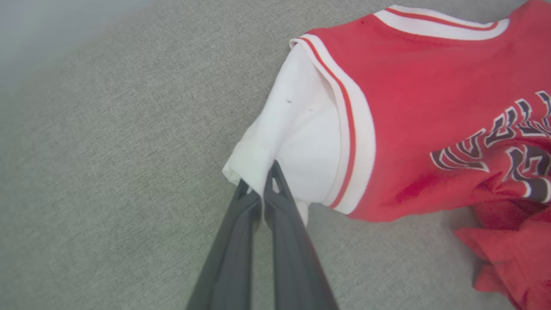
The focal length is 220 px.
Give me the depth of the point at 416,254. 166 mm, roughly.
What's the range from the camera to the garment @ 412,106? The camera is 150 mm from the garment @ 412,106.
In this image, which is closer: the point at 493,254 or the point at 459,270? The point at 493,254 is closer.
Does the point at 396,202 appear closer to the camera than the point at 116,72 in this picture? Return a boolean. True
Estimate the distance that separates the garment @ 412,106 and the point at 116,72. About 242 mm.
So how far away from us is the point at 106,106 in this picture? Around 176 mm.
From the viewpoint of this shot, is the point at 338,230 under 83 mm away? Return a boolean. False
